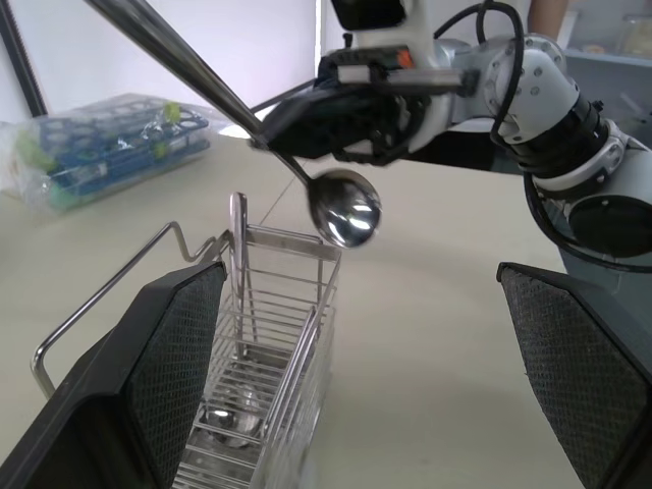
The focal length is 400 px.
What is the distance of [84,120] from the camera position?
60.8 centimetres

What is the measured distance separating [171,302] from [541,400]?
77mm

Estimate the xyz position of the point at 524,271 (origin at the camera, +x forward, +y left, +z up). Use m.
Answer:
(0.091, -0.045, -0.006)

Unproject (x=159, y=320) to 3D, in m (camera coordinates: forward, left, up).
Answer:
(0.067, 0.027, -0.012)

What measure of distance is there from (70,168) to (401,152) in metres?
0.490

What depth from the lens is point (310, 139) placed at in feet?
0.663

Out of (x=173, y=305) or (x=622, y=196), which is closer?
(x=173, y=305)

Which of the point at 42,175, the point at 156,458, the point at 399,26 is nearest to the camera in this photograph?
the point at 156,458

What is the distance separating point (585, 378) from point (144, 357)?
7.3 centimetres

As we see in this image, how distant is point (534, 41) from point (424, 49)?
88 millimetres

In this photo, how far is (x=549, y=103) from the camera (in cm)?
25.9

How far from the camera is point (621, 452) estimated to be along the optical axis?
6.1cm

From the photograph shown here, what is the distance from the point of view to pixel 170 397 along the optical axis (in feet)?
0.225

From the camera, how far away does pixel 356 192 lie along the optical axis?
0.221 meters

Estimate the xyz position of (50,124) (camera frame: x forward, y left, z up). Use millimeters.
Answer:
(586, 402, 177)

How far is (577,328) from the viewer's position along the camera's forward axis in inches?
2.78

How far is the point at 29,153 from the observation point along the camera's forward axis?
0.538 metres

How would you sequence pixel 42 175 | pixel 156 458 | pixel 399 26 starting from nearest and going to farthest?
1. pixel 156 458
2. pixel 399 26
3. pixel 42 175

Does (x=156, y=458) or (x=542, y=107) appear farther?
(x=542, y=107)

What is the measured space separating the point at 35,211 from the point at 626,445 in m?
0.640

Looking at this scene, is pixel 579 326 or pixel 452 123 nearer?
pixel 579 326

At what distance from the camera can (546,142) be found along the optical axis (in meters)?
0.275

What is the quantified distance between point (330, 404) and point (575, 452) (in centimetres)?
27.1
